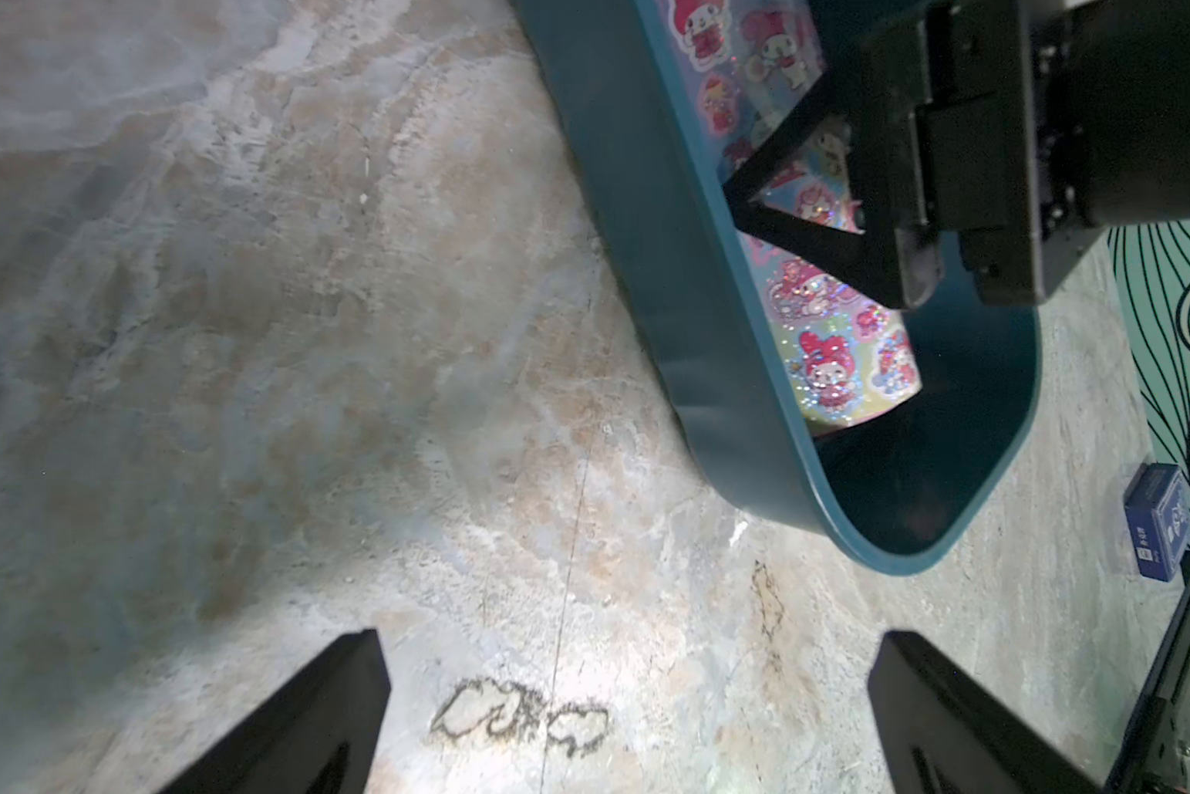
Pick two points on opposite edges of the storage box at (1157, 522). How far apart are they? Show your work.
Physical size ≈ 10.1 cm
Edge pixels: (1157, 464), (1157, 579)
Size in the image = 579 − 464 = 115 px
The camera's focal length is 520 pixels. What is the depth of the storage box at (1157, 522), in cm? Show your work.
Distance = focal length × physical size / size in the image = 520 × 10.1 / 115 = 45.7 cm
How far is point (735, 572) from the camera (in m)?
0.20
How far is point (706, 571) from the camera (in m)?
0.19
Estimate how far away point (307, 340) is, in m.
0.13
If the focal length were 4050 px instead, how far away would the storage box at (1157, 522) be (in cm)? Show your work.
Distance = focal length × physical size / size in the image = 4050 × 10.1 / 115 = 355.7 cm
